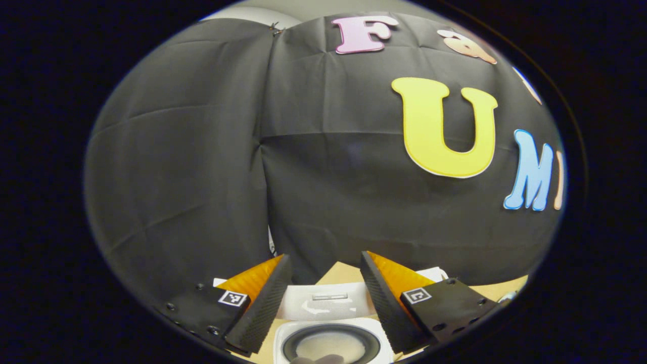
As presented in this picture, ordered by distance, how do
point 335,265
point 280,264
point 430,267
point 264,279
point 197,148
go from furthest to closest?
point 335,265
point 430,267
point 197,148
point 280,264
point 264,279

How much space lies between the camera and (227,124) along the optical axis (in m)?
0.489

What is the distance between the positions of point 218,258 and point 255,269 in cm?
63.4

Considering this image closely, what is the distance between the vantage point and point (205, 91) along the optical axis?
1.197ft

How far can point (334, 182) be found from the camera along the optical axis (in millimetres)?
544

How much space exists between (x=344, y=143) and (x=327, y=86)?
23.7 centimetres

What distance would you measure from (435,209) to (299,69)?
745 mm

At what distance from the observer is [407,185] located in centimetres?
43.8

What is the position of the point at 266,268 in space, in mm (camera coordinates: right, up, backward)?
(-48, -80, -112)

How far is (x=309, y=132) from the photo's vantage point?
527 millimetres

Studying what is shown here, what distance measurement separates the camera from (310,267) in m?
0.767

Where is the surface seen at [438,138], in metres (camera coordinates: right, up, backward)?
(0.320, 0.144, -0.347)

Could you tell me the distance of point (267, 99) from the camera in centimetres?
55.7

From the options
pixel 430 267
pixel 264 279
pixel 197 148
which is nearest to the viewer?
pixel 264 279

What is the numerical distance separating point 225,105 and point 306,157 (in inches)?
15.65

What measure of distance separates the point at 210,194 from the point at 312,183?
38.8 centimetres

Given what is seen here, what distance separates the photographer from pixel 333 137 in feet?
1.629

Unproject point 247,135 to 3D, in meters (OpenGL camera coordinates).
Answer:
(-0.305, 0.225, -0.570)

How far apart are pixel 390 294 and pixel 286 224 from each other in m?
0.692

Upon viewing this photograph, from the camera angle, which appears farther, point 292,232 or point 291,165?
point 292,232

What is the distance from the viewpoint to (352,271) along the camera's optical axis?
608 mm

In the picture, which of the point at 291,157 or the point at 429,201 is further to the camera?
the point at 291,157

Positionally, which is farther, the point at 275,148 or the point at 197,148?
the point at 275,148
